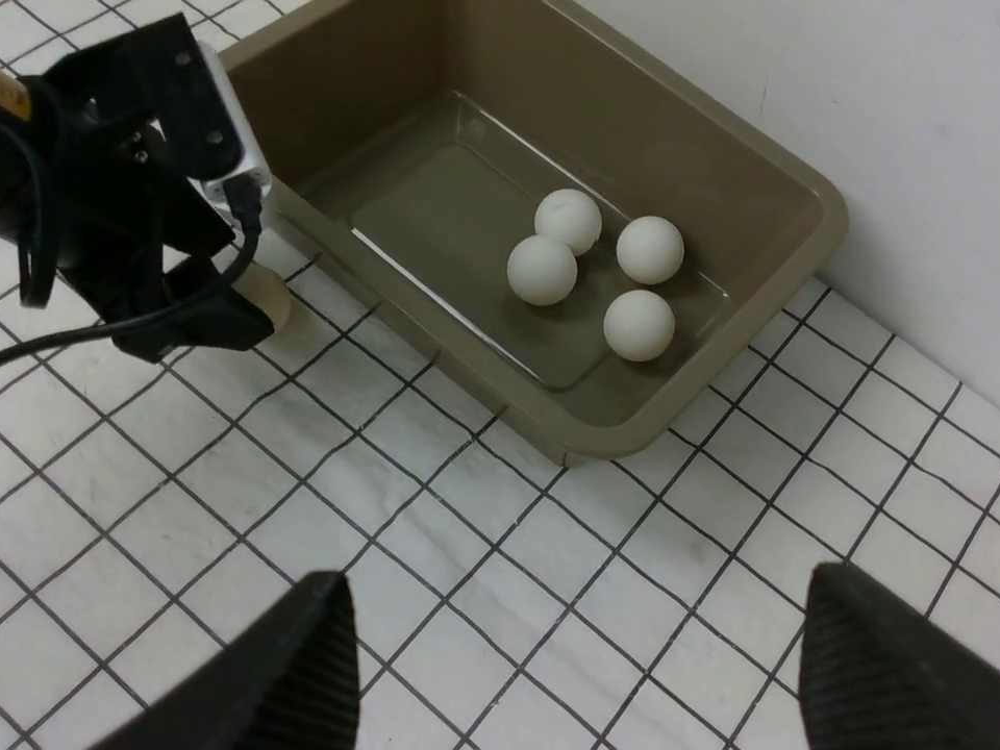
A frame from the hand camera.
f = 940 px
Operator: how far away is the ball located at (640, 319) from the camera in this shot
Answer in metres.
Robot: 0.530 metres
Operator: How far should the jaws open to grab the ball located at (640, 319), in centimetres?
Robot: 4.0 centimetres
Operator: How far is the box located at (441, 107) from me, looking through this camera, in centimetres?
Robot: 64.2 centimetres
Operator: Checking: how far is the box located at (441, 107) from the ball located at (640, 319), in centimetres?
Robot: 22.6 centimetres
